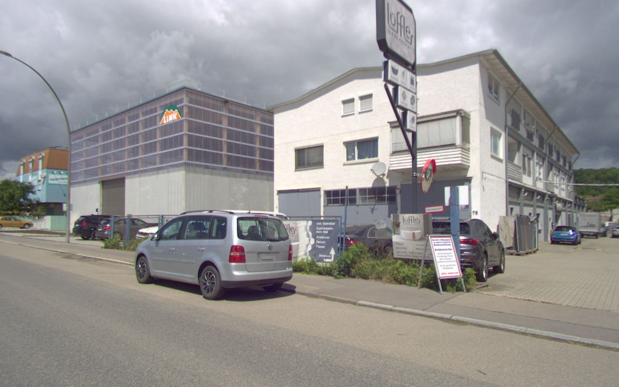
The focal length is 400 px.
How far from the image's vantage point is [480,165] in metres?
19.5

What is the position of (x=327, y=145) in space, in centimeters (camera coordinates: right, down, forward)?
(118, -295, 2537)

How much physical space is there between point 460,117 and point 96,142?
162 ft

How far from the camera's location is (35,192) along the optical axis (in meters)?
59.6

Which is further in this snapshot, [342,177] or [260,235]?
[342,177]

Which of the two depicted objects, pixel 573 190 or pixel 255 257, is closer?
pixel 255 257

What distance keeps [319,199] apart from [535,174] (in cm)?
1729

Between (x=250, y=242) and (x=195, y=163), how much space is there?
28599 mm

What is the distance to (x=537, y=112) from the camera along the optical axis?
30.3m

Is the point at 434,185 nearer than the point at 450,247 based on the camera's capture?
No

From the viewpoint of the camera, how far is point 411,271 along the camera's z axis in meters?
8.93

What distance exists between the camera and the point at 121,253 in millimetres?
17110

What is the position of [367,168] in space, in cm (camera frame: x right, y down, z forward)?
(341, -141, 2347)

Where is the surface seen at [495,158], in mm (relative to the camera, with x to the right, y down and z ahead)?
(10149, -1841, 21760)

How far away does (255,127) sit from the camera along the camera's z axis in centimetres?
4005

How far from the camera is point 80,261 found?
14.6 meters

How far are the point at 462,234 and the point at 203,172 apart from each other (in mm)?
29483

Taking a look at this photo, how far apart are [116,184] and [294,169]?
25354 millimetres

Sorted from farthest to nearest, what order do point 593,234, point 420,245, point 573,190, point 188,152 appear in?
point 573,190 → point 593,234 → point 188,152 → point 420,245

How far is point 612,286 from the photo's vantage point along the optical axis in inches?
380

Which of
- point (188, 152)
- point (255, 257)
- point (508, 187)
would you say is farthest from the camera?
point (188, 152)

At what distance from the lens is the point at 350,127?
79.8ft

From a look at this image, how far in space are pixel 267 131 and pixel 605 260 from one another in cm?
3435
